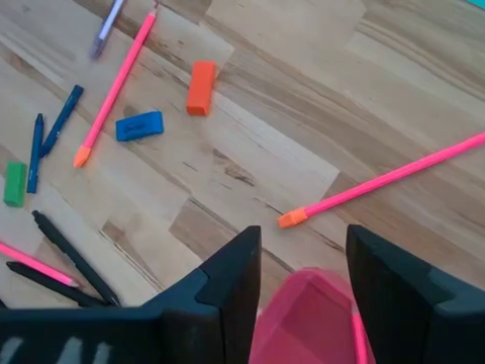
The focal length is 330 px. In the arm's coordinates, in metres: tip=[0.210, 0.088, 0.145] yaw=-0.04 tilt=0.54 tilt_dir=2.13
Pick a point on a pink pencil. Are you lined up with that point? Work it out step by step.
Pink pencil: pixel (301, 213)
Spot straight below the gripper: (356, 222)
Offset right in the image ≈ -0.042 m
Offset up in the image ≈ 0.006 m
Image right, in the arm's axes = (cos(yaw), sin(yaw)) = (cos(-0.04), sin(-0.04)) = (0.999, -0.040)
Image up, in the arm's axes = (-sin(yaw), cos(yaw)) = (0.040, 0.999)
Move = offset right × image right + offset up × image up = -0.042 × (0.999, -0.040) + 0.006 × (0.040, 0.999) = (-0.042, 0.008) m
New position = tip + move = (0.210, 0.088) + (-0.042, 0.008) = (0.168, 0.096) m
Distance to move = √((-0.042)² + 0.008²) = 0.043 m
Lined up (within 0.02 m)? 0.043 ≥ 0.02, so no
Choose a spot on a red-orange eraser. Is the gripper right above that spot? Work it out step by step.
Red-orange eraser: pixel (200, 91)
Spot straight below the gripper: (356, 222)
Offset right in the image ≈ -0.139 m
Offset up in the image ≈ 0.118 m
Image right, in the arm's axes = (cos(yaw), sin(yaw)) = (cos(-0.04), sin(-0.04)) = (0.999, -0.040)
Image up, in the arm's axes = (-sin(yaw), cos(yaw)) = (0.040, 0.999)
Move = offset right × image right + offset up × image up = -0.139 × (0.999, -0.040) + 0.118 × (0.040, 0.999) = (-0.134, 0.123) m
New position = tip + move = (0.210, 0.088) + (-0.134, 0.123) = (0.076, 0.211) m
Distance to move = √((-0.134)² + 0.123²) = 0.182 m
Lined up (within 0.02 m)? 0.182 ≥ 0.02, so no
